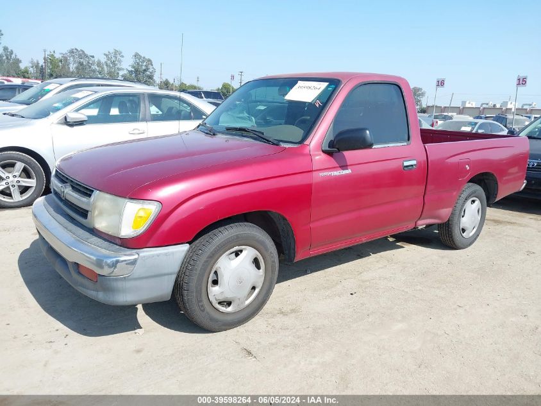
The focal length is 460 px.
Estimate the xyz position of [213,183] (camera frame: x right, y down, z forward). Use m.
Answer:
(-0.37, -0.12, 2.93)

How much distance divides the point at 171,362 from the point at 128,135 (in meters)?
4.66

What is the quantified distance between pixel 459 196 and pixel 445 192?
1.32 ft

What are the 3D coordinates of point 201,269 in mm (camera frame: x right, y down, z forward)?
(-442, 428, 2926)

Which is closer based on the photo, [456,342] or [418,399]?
[418,399]

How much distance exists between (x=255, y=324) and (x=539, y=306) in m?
2.45

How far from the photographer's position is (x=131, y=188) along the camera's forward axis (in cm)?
279

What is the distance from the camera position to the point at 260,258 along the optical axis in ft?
10.8

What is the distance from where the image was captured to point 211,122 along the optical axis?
14.5 ft

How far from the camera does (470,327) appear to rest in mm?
3458

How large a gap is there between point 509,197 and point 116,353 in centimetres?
769

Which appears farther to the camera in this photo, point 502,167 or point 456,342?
point 502,167

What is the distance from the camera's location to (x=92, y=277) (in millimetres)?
2835

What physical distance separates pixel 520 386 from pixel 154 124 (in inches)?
230

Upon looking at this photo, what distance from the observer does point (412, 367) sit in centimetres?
291

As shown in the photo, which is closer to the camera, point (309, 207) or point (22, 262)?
point (309, 207)

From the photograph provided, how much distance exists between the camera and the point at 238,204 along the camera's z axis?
3053 millimetres

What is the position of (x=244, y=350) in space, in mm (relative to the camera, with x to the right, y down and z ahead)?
(-172, 976, 3018)

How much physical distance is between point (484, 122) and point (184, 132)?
11.8 m

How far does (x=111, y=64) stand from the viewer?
236 ft

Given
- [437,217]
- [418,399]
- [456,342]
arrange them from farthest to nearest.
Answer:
1. [437,217]
2. [456,342]
3. [418,399]

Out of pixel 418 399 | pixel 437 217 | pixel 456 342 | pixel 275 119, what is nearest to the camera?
pixel 418 399

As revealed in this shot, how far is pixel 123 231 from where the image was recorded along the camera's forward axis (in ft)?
9.02
